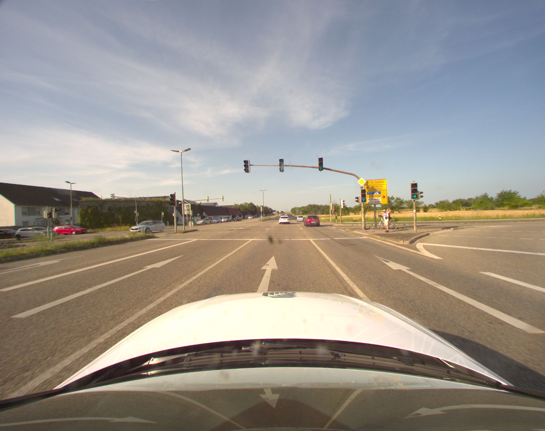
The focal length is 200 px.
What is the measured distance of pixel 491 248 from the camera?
8832mm

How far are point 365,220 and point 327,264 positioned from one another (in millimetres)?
39515

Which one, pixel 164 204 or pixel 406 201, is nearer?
pixel 164 204

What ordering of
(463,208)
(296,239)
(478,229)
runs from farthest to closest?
(463,208) > (478,229) > (296,239)

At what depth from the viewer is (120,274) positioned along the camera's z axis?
5.48 meters

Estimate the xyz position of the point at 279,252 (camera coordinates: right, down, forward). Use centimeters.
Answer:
(13, 161, 872)

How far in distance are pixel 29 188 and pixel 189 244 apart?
59.0 meters

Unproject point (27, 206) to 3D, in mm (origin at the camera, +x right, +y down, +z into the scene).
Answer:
(-48034, -1403, 39408)

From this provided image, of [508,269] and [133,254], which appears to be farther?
[133,254]

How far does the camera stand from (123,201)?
151 ft

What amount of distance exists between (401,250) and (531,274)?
3571 mm

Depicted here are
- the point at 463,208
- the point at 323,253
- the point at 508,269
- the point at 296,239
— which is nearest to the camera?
the point at 508,269

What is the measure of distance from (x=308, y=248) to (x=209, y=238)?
8.16m

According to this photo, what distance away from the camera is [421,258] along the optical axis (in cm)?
700

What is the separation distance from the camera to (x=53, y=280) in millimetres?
4979

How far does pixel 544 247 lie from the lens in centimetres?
898

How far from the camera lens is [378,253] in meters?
8.18

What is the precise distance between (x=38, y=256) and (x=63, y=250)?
89 centimetres

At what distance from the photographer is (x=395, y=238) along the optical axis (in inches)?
427

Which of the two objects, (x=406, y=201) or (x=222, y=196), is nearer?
(x=222, y=196)

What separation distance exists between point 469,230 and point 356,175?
32.9ft

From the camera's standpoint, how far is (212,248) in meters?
9.94

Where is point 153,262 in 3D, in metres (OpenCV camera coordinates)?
(-4.19, 1.63, 6.93)
